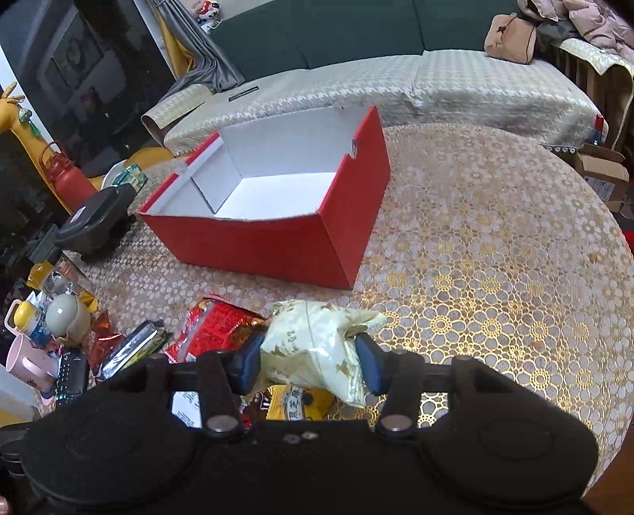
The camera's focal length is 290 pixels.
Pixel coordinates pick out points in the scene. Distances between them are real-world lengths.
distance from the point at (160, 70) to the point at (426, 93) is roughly 183.4 centimeters
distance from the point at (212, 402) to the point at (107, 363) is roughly 33.9 centimeters
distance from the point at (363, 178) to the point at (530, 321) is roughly 22.2 centimeters
